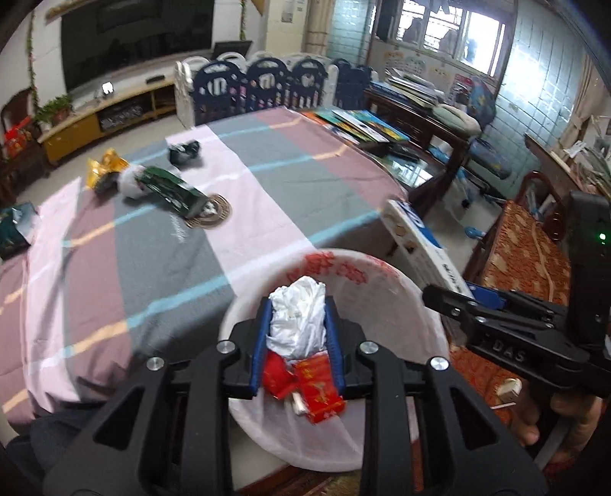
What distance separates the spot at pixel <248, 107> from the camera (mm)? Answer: That's 1501mm.
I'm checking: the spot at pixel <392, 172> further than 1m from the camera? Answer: No
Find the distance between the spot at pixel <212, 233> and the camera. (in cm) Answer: 33.8cm.
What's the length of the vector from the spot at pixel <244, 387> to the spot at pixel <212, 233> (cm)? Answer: Around 30.1cm.
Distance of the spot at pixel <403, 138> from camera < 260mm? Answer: No
